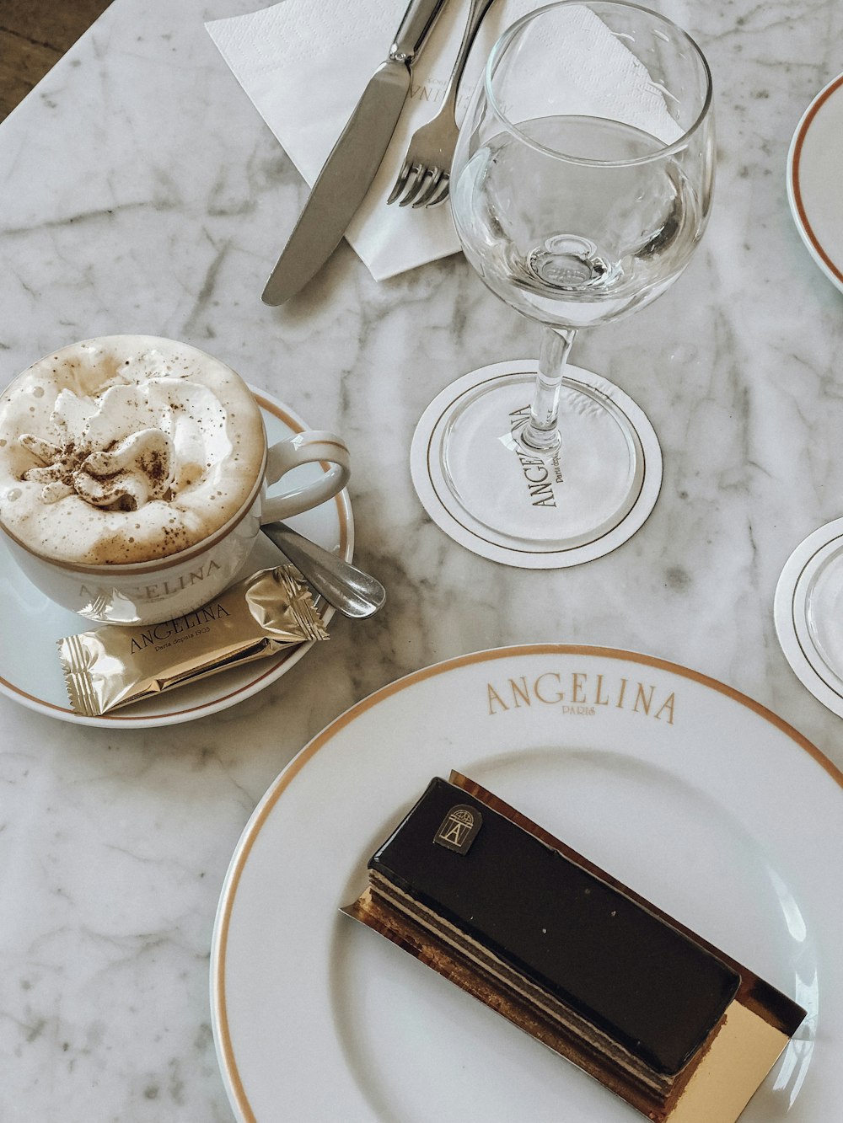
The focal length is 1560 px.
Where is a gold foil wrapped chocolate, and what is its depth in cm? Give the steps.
Position in the image: (189, 643)
Edges: (66, 683), (313, 602)
Size in pixels = √((313 - 66)² + (683 - 602)²) = 260 px
Real size ≈ 8.8 cm
Depth = focal length · real size / size in pixels = 1560 · 8.8 / 260 = 52.8 cm
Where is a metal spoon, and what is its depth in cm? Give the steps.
Position in the image: (330, 573)
Edges: (265, 526), (377, 610)
Size in pixels = √((377 - 265)² + (610 - 526)²) = 140 px
Real size ≈ 4.9 cm
Depth = focal length · real size / size in pixels = 1560 · 4.9 / 140 = 54.6 cm
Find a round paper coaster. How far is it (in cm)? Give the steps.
Position in the image: (501, 542)
Edges: (410, 456), (660, 485)
Size in pixels = √((660 - 410)² + (485 - 456)²) = 252 px
Real size ≈ 9.4 cm
Depth = focal length · real size / size in pixels = 1560 · 9.4 / 252 = 58.2 cm
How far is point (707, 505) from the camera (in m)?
0.581
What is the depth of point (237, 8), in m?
0.685
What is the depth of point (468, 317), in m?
0.624
